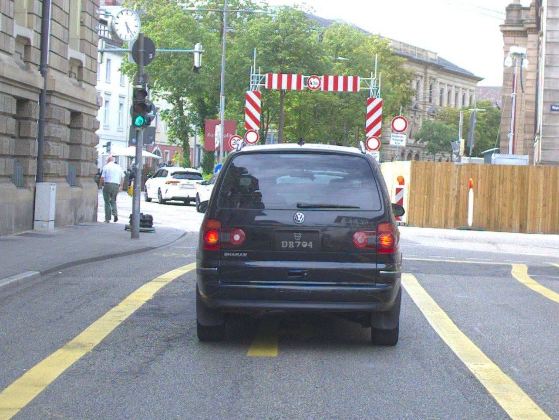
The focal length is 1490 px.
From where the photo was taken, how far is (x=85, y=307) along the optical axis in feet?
52.2

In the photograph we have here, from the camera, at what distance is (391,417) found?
923cm

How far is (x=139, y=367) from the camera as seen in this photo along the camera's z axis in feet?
37.4

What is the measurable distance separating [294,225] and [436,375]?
1.72 m

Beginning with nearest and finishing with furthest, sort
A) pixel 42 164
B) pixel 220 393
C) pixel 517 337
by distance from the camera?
pixel 220 393, pixel 517 337, pixel 42 164

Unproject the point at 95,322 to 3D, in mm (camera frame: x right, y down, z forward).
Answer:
(-1783, 1079, 14508)

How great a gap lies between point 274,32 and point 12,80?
173 ft

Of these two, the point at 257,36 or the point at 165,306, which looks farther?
the point at 257,36

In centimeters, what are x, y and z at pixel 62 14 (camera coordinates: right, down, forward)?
(-465, -415, 3196)

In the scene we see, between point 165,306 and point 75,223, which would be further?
point 75,223

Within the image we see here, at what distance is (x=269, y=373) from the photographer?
37.1ft

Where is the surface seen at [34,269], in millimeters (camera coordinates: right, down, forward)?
(-3381, 813, 20636)

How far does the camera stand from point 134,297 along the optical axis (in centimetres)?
1734

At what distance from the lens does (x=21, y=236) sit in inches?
1096

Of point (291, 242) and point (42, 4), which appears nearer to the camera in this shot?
point (291, 242)

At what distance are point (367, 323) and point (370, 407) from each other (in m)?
3.15

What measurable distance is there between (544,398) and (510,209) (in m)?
34.3

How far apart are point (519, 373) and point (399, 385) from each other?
1350 millimetres

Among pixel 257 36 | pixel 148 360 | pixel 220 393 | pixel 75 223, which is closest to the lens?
pixel 220 393

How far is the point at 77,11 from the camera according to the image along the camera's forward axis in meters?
33.6

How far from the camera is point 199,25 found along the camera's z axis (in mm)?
77238

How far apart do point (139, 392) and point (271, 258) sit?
228cm

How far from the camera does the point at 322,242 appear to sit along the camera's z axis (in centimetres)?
1199
